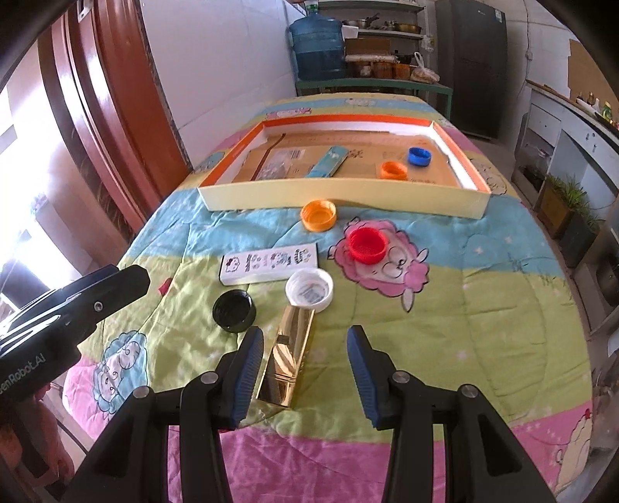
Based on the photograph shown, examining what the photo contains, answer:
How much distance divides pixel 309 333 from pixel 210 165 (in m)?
0.324

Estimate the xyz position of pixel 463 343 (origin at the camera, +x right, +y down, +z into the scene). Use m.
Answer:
(0.101, 0.047, 0.124)

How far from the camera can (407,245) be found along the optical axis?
0.588 feet

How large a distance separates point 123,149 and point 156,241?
6.63 inches

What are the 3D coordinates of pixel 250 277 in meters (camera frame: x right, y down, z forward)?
(-0.042, 0.005, 0.173)

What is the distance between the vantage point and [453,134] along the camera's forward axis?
0.337 m

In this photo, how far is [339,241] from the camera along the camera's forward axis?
0.192m

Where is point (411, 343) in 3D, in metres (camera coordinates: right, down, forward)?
(0.064, 0.045, 0.132)

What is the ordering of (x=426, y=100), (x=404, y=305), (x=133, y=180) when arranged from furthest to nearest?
(x=426, y=100)
(x=133, y=180)
(x=404, y=305)

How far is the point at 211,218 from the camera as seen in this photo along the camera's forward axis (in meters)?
0.241

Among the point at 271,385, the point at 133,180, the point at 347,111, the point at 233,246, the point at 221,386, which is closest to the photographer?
the point at 221,386

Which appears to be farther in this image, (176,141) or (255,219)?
(176,141)

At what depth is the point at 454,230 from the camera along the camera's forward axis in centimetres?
18.3

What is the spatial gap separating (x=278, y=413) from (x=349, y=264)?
11.5cm

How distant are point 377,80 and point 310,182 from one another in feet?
3.674

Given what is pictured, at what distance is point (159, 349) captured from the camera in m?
0.148

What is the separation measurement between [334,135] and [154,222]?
0.299 metres

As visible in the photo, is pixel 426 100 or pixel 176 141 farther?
pixel 426 100

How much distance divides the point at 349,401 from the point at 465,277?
0.412 ft

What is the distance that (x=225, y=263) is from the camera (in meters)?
0.182

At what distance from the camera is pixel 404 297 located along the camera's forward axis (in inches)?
5.99

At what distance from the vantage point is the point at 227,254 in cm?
19.9

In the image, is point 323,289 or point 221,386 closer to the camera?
point 221,386
